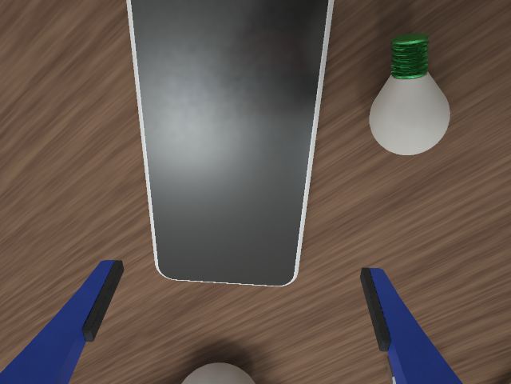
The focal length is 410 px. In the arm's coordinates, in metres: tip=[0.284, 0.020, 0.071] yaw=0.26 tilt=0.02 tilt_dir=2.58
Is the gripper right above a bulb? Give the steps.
Bulb: pixel (409, 101)
Spot straight below the gripper: (251, 176)
Error right in the picture ~ 0.053 m
Error up in the picture ~ 0.039 m
Picture right, in the arm's axes = (cos(yaw), sin(yaw)) = (cos(0.26), sin(0.26)) = (0.966, 0.257)
Picture up, in the arm's axes = (-sin(yaw), cos(yaw)) = (-0.257, 0.966)
Move = error right * picture right + error up * picture up = 0.053 * (0.966, 0.257) + 0.039 * (-0.257, 0.966) = (0.041, 0.051) m
Goal = tip + move = (0.284, 0.020) + (0.041, 0.051) = (0.325, 0.071) m
Length of the move = sqrt(0.041**2 + 0.051**2) = 0.065 m
Lined up (within 0.02 m)? 0.065 >= 0.02, so no
